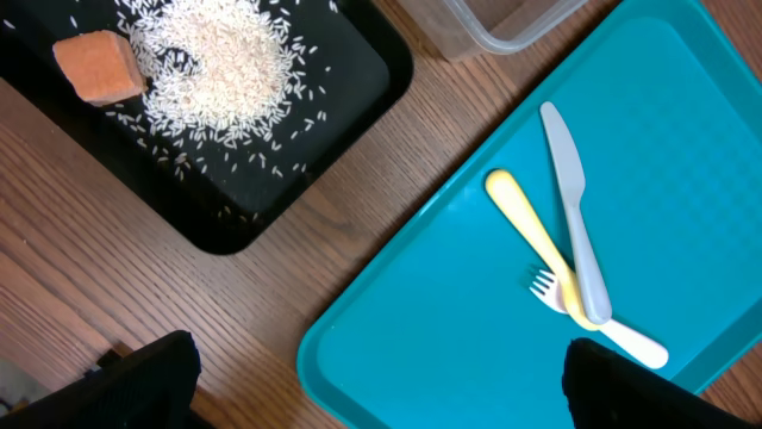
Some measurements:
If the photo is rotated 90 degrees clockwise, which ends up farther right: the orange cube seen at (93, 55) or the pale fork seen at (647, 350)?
the orange cube
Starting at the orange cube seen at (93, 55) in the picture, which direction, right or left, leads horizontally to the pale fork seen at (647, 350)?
right
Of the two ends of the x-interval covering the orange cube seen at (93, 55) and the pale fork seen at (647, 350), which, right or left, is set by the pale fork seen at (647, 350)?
right
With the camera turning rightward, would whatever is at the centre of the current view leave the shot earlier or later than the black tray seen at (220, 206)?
later
